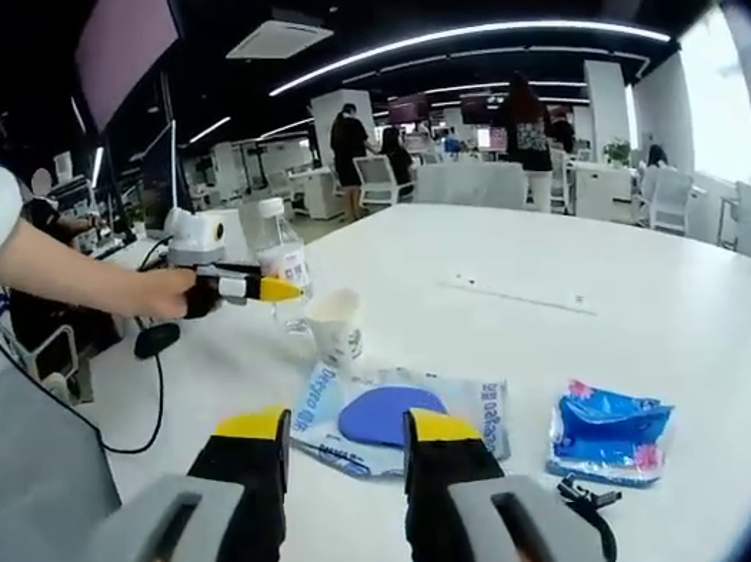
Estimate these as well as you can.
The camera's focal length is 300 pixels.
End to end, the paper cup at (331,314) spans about 8.9 cm.
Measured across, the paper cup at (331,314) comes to 5.2 cm.
